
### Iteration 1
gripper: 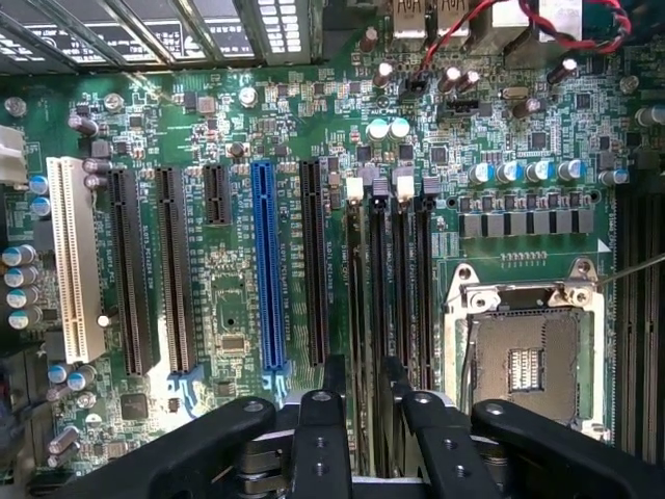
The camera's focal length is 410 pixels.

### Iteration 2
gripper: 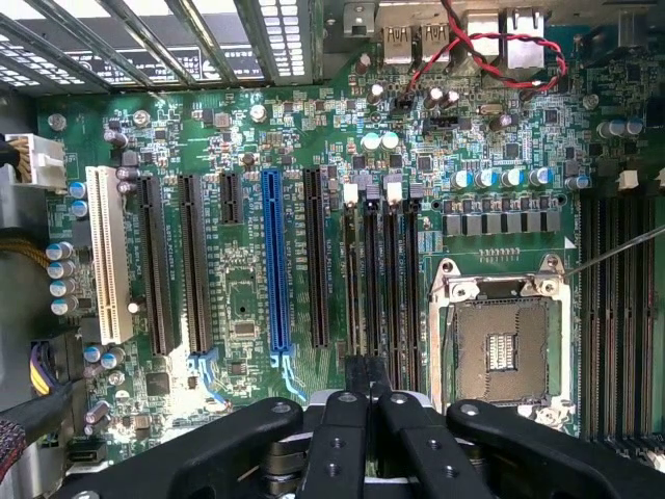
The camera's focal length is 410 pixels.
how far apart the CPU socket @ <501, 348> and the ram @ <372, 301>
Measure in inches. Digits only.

2.9

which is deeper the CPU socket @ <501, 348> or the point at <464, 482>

CPU socket @ <501, 348>

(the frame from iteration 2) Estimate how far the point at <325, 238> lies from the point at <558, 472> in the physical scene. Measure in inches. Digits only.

5.9

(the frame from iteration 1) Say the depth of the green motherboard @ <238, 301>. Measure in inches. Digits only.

7.4

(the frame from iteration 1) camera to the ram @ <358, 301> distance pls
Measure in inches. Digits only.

7.3

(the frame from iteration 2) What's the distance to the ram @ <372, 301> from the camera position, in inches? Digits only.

8.4

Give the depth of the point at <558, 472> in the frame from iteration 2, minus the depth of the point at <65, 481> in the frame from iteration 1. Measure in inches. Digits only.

-4.1

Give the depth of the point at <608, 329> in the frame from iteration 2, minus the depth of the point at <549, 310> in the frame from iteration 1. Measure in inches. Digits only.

1.1

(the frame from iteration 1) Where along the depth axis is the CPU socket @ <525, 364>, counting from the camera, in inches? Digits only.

7.5

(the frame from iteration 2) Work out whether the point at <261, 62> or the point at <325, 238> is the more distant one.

point at <325, 238>

